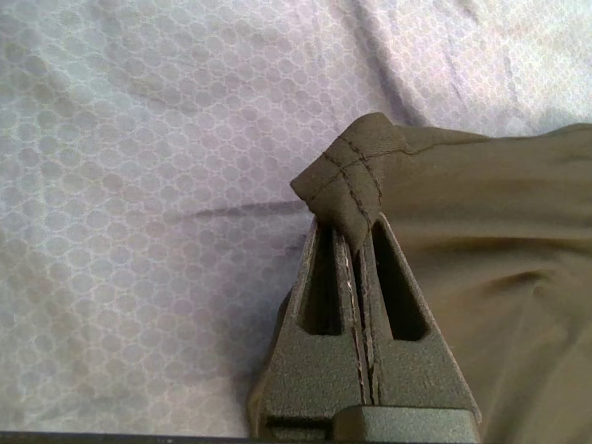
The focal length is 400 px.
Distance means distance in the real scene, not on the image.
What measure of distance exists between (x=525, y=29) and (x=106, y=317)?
31.1cm

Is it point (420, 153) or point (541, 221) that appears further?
point (541, 221)

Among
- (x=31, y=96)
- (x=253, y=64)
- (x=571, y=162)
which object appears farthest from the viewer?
(x=571, y=162)

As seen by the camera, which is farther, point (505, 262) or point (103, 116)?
point (505, 262)

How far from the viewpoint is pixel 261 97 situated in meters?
0.177

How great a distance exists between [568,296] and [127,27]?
0.316 metres

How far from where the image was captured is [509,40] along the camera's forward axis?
265 mm

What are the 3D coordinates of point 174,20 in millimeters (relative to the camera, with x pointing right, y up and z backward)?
(-48, 79, -160)

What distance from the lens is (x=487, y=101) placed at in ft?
0.819

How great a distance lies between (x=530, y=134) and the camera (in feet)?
0.894

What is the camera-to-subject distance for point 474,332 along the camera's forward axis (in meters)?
0.230

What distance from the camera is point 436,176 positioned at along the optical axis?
0.713 feet

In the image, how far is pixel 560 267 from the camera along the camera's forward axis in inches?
10.69

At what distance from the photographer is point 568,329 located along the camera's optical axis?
11.14 inches

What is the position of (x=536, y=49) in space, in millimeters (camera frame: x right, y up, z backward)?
(173, 124, -282)

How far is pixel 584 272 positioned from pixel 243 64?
28.7 cm

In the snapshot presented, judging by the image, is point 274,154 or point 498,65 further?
point 498,65

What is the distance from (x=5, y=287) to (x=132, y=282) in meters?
0.040

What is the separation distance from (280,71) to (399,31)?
7.9 centimetres

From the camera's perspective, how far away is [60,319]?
14.2 cm

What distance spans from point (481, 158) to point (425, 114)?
0.153ft

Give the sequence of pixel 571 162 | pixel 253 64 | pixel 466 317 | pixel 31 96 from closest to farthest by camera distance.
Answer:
pixel 31 96 < pixel 253 64 < pixel 466 317 < pixel 571 162

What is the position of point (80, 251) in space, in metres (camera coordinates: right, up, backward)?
(-0.076, -0.010, -0.145)
